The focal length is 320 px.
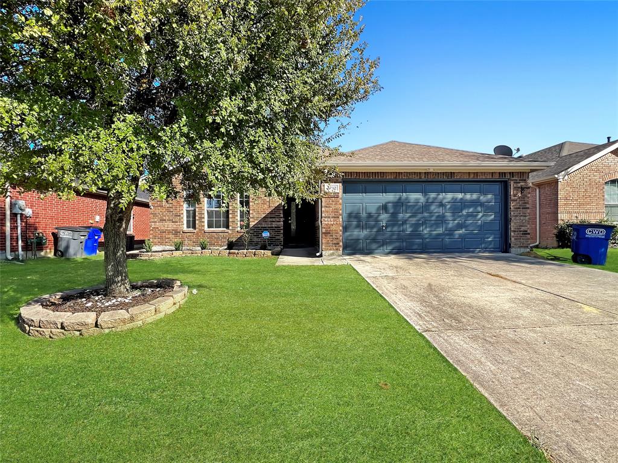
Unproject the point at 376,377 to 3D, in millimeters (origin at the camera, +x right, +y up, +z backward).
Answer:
(565, -1223, -2674)

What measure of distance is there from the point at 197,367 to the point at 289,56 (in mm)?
3795

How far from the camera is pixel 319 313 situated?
4.40 m

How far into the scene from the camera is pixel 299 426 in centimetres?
206

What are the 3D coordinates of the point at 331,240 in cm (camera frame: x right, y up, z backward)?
(74, -29, -1041)

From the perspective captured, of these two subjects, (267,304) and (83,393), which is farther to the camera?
(267,304)

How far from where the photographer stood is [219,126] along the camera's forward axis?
3.99 meters

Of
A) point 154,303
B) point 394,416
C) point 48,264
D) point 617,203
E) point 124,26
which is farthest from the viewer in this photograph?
point 617,203

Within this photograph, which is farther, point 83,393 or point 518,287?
point 518,287

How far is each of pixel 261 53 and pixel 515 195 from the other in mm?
10056

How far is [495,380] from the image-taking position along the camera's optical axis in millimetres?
2604

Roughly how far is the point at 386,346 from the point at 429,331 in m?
0.72

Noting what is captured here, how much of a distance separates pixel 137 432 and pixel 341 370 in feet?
5.18

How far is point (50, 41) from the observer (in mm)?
3131

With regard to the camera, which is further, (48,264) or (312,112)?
(48,264)

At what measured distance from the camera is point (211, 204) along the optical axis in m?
13.2

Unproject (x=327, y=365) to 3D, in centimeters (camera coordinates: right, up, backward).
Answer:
(17, -122, -289)

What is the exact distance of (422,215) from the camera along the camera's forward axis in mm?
10656

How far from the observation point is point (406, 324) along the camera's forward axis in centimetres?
395

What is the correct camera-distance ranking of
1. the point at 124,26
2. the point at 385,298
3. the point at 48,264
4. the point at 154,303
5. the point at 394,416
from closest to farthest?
the point at 394,416
the point at 124,26
the point at 154,303
the point at 385,298
the point at 48,264

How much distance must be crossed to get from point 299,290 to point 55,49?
15.1 ft

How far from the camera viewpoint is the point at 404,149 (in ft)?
40.3

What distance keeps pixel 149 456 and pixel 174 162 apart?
299 cm
